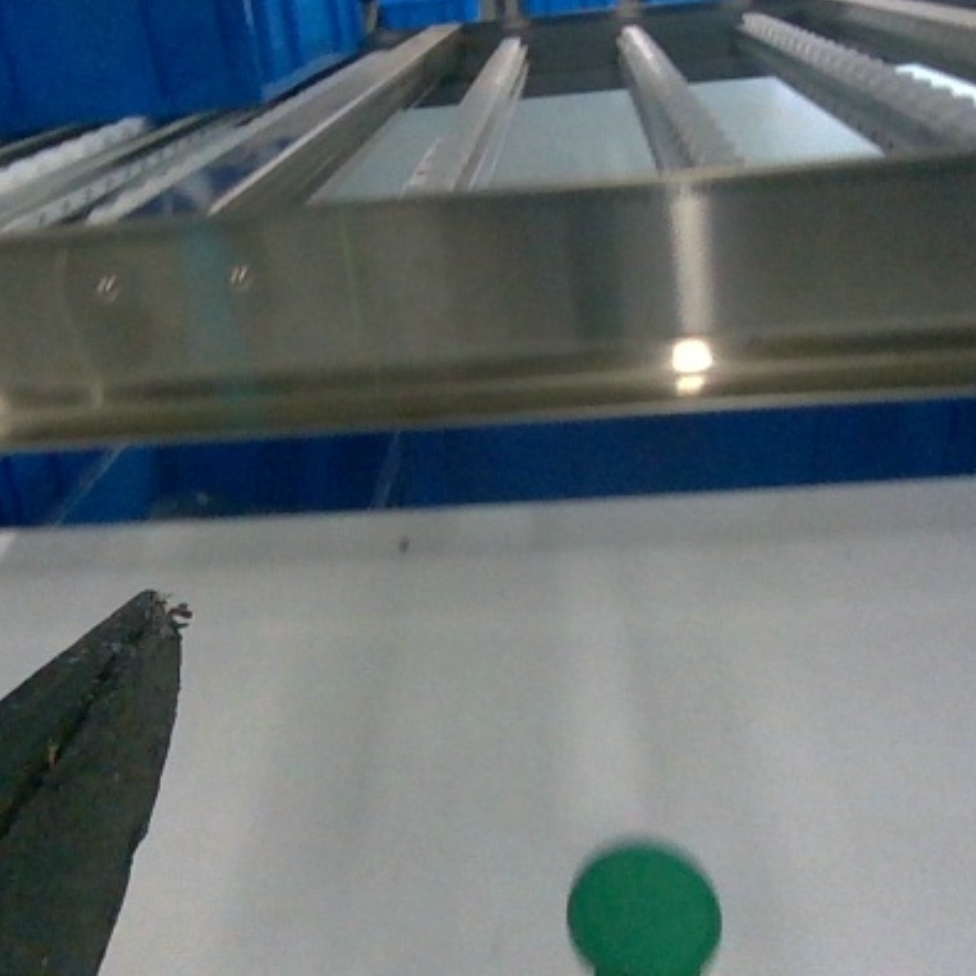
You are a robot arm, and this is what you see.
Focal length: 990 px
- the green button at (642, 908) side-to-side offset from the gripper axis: 1 in to the right
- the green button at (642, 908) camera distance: 10 in
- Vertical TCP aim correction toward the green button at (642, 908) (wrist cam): down
